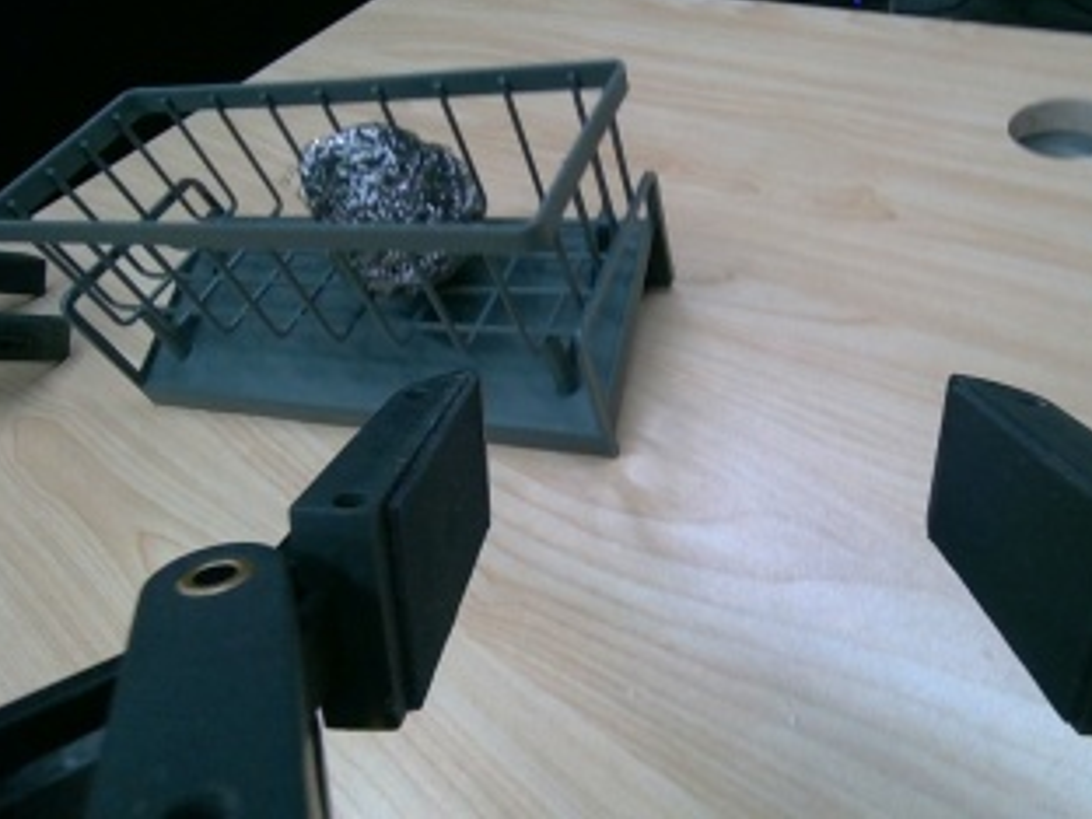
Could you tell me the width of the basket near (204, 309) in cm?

13.3 cm

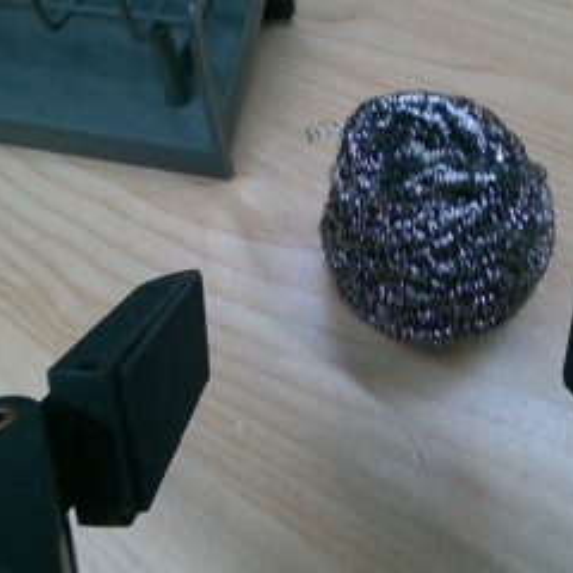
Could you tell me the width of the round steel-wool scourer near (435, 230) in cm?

5.6 cm

